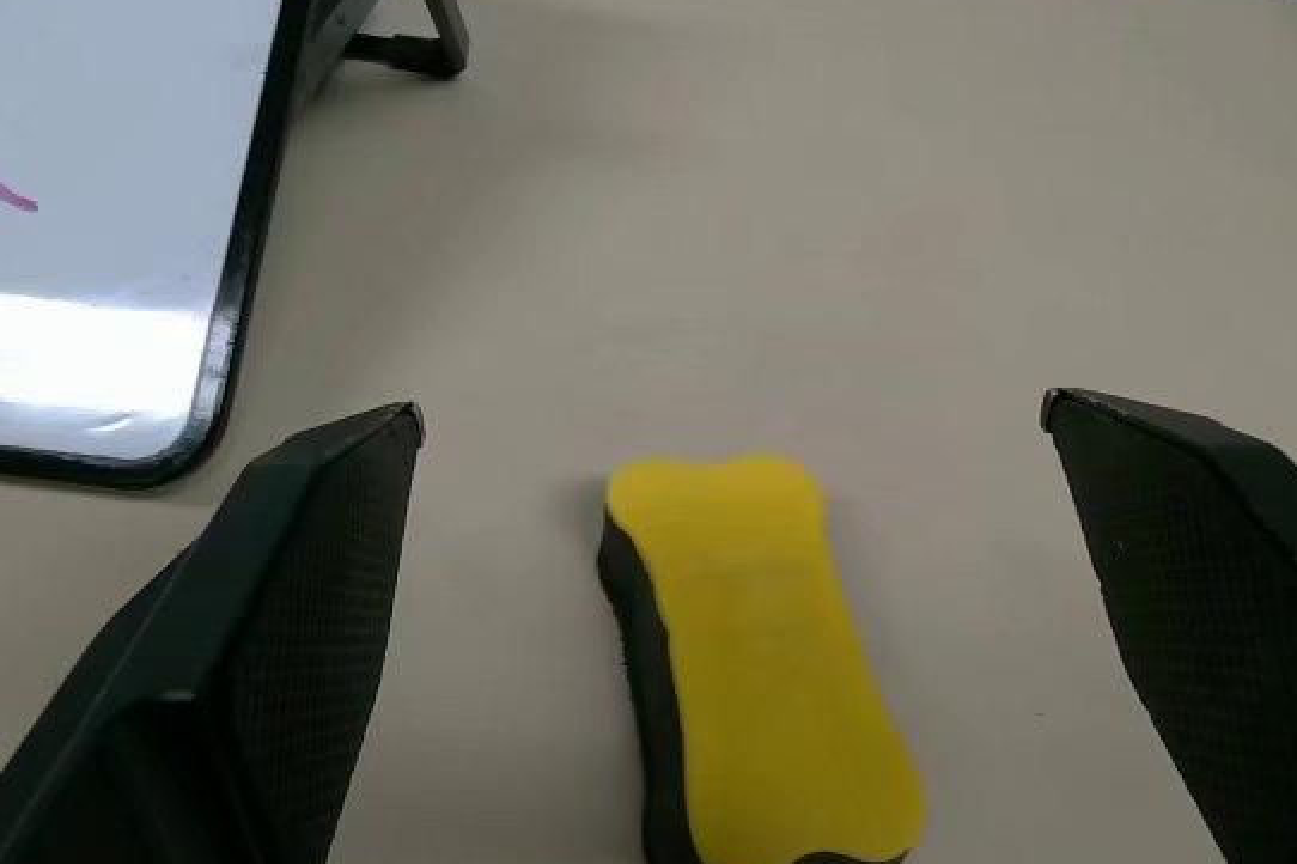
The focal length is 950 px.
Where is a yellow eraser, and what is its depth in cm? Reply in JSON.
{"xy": [781, 774], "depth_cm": 14.0}
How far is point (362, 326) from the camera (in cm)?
21.0
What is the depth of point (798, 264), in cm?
25.4
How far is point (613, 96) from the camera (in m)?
0.308
